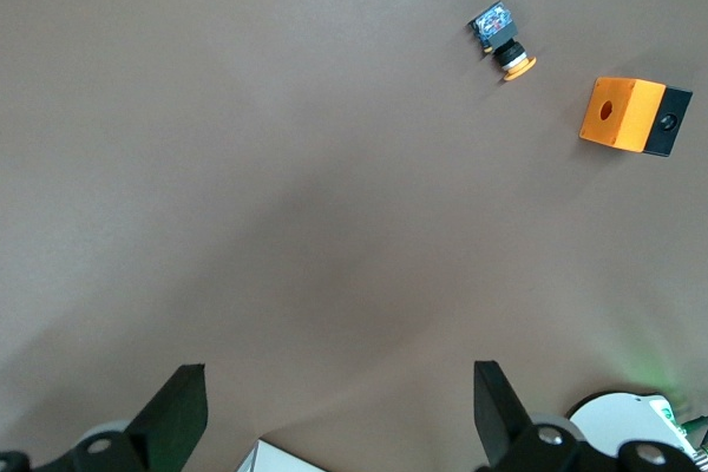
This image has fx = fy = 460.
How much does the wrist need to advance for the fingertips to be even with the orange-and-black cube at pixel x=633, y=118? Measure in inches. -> 12.5 inches
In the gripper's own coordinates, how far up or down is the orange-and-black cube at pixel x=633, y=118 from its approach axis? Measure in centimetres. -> 11.3 centimetres up
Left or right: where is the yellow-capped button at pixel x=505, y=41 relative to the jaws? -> right
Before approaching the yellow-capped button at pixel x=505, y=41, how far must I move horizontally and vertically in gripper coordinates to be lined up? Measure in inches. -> 6.2 inches to the right, 7.7 inches up
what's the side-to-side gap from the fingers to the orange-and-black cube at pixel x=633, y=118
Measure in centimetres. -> 28.6 centimetres to the right
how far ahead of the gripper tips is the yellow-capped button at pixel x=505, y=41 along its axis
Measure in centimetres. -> 34.2 centimetres
